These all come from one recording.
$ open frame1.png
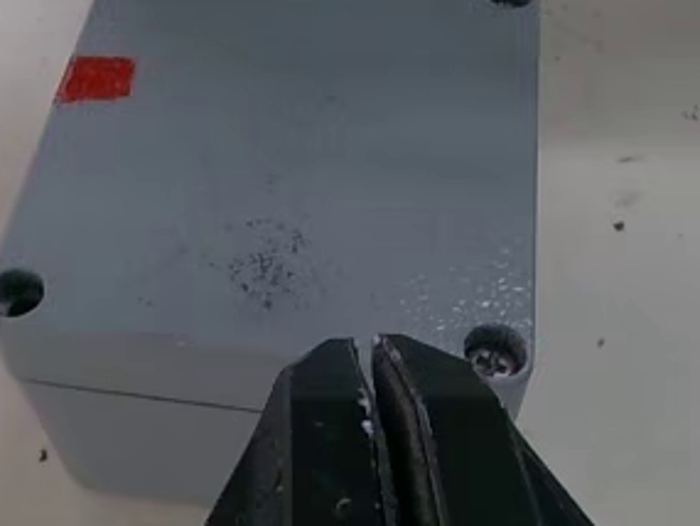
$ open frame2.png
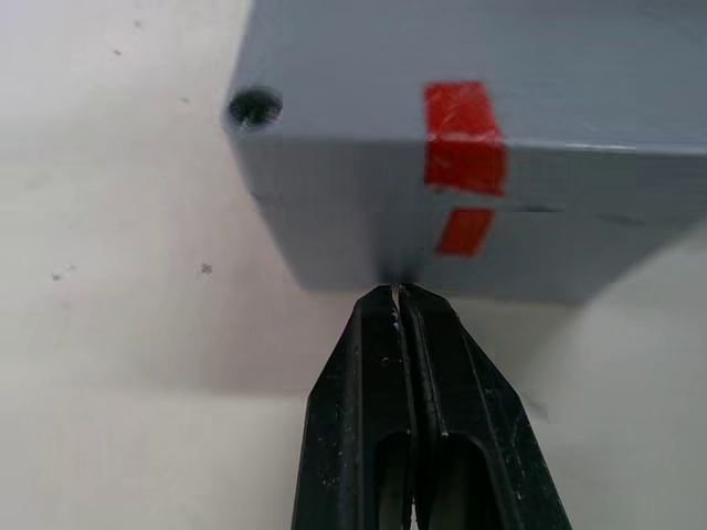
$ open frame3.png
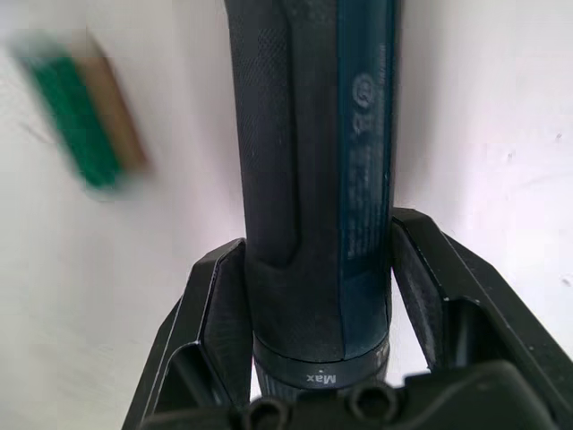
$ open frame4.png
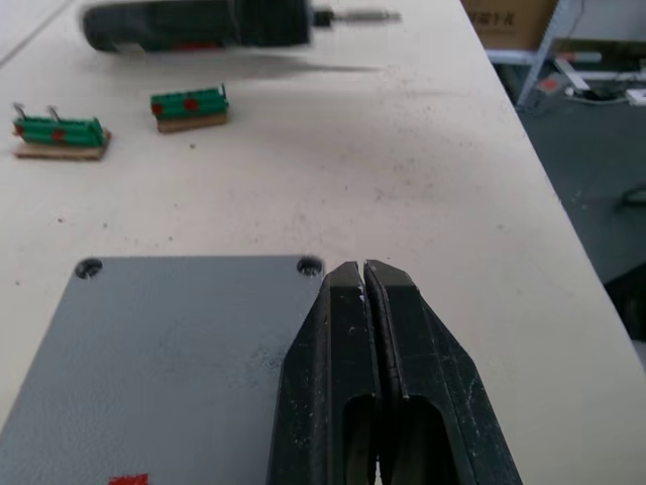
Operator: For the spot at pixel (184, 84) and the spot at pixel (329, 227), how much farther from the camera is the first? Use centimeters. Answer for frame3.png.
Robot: Roughly 2.3cm.
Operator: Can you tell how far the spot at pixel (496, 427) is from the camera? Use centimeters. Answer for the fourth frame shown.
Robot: Roughly 5.6cm.
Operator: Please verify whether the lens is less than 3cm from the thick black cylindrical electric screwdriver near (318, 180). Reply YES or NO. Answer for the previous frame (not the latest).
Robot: NO.
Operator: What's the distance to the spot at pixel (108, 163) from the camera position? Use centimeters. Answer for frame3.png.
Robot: Roughly 10.9cm.
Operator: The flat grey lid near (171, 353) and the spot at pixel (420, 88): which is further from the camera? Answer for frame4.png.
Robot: The spot at pixel (420, 88).
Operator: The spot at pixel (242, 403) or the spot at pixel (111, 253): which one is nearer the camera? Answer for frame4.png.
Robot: The spot at pixel (242, 403).
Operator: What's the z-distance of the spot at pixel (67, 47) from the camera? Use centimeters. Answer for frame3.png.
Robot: Roughly 10.2cm.
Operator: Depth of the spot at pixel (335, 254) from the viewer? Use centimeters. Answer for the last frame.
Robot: Roughly 20.0cm.
